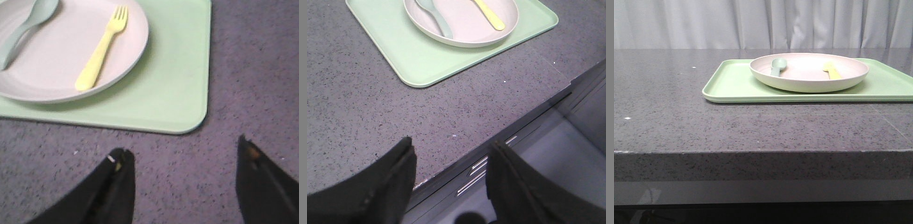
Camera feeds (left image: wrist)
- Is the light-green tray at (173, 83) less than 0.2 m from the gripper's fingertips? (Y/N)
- N
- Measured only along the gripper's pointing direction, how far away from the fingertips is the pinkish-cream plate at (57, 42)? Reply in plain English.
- Estimated 0.323 m.
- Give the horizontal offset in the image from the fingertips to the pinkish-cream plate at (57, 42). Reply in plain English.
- I'd say 0.168 m to the left.
